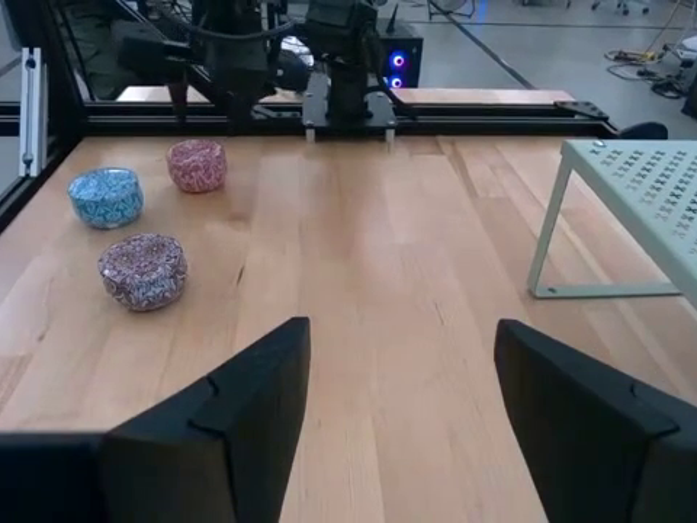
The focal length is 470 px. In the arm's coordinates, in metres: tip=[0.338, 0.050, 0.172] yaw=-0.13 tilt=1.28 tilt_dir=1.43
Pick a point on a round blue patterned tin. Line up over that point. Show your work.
Round blue patterned tin: at (106, 195)
Spot straight below the gripper: below the picture
Gap right in the picture ≈ -0.246 m
Gap up in the picture ≈ 0.306 m
Picture right, in the arm's axes = (cos(yaw), sin(yaw)) = (cos(-0.13), sin(-0.13)) = (0.992, -0.130)
Picture up, in the arm's axes = (-sin(yaw), cos(yaw)) = (0.130, 0.992)
Move = gap right × picture right + gap up × picture up = -0.246 × (0.992, -0.130) + 0.306 × (0.130, 0.992) = (-0.204, 0.336) m
New position = tip + move = (0.338, 0.050) + (-0.204, 0.336) = (0.134, 0.386) m
Distance to move = √((-0.204)² + 0.336²) = 0.393 m
Already lined up (within 0.02 m)? 0.393 ≥ 0.02, so no
